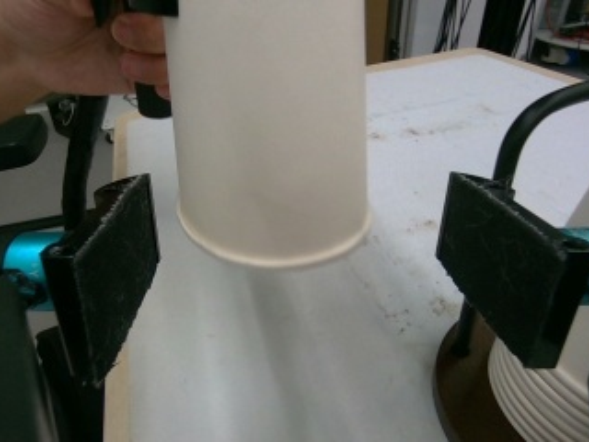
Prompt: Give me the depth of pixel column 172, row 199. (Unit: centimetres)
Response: around 33.2 cm

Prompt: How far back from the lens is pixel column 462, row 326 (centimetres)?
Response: around 18.1 cm

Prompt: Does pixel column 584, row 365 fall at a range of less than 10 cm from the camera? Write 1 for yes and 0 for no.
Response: 0

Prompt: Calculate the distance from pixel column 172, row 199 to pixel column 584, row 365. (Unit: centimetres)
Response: around 28.7 cm

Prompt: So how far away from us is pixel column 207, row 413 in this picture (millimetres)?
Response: around 183 mm

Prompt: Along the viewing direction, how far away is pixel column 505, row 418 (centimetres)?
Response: around 16.5 cm

